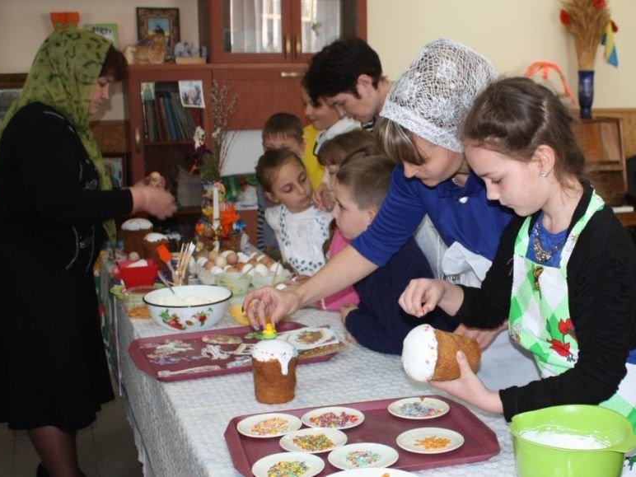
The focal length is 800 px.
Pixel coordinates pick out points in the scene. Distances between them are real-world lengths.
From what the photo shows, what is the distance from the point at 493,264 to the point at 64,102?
1565 mm

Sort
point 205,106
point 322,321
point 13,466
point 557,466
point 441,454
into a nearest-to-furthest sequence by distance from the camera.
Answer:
1. point 557,466
2. point 441,454
3. point 322,321
4. point 13,466
5. point 205,106

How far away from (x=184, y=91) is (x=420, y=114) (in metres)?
3.19

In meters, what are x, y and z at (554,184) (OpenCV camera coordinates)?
(0.39, -0.09, 1.32)

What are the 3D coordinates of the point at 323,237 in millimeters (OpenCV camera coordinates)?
(21, -3, 3102)

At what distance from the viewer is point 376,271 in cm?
199

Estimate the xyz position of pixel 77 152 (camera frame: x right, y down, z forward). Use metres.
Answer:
(-0.75, -0.27, 2.48)

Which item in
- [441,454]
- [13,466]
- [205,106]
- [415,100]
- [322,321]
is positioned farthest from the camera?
[205,106]

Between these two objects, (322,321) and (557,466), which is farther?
(322,321)

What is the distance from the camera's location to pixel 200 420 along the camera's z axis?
5.09ft

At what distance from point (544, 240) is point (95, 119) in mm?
3873

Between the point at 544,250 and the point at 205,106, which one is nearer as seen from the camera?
the point at 544,250

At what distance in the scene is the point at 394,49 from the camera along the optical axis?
5.26 meters

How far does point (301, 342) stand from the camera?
6.36ft

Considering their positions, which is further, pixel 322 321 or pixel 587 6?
pixel 587 6

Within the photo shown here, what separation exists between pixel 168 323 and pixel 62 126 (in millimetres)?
738

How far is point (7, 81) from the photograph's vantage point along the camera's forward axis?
14.8 feet

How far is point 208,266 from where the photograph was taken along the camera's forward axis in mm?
2693

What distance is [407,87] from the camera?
1646mm

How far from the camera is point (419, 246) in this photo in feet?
6.87

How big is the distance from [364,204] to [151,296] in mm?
682

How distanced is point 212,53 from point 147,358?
9.95 ft

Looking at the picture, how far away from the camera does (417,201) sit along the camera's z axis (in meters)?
1.88
